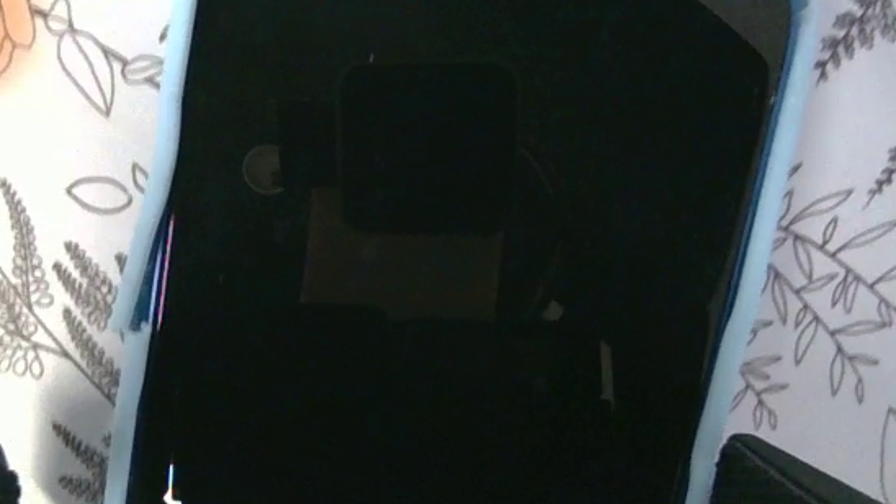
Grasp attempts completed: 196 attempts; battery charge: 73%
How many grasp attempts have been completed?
A total of 196 grasp attempts have been completed.
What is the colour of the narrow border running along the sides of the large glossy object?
Light blue
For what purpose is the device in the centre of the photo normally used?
Making calls and running applications
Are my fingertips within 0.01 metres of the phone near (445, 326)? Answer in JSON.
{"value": false}
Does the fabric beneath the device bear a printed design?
Yes, the fabric bears a printed design.
